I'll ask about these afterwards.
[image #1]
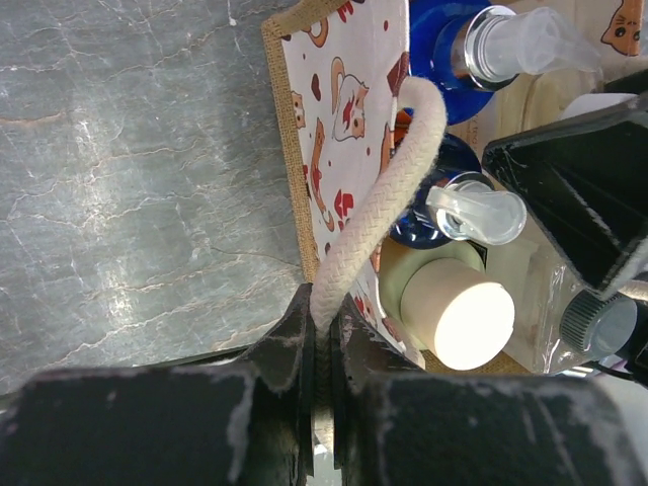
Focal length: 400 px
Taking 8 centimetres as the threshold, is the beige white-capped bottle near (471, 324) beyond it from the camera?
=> yes
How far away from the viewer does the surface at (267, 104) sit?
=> around 27.3 centimetres
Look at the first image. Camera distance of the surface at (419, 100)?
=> around 11.6 centimetres
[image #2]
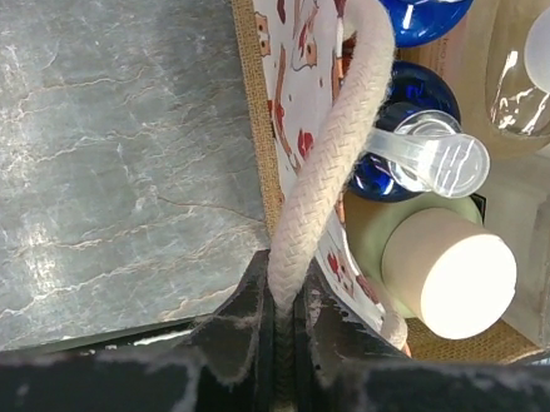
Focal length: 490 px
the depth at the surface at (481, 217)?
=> around 23.5 centimetres
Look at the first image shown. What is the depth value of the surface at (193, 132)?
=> around 26.2 centimetres
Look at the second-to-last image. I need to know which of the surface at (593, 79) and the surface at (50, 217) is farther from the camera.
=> the surface at (50, 217)
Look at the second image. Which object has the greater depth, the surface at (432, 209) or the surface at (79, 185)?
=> the surface at (79, 185)
